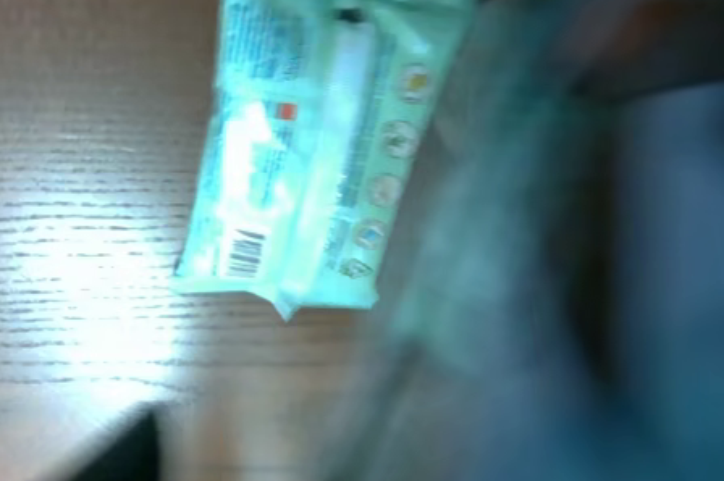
(1) How much should the hand move up or down, in its own frame, to line up with the tissue packet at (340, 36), in cm? Leave out the unit. Use signs: + is down.
Solution: -6.5
(2) how far do the fingers have to go forward to get to the tissue packet
Give it in cm. Leave out the unit.
Solution: 9.9
(3) What left-right shift would put the TCP in line with the tissue packet, in cm? Leave out the unit. Positive means left.
Solution: -0.6
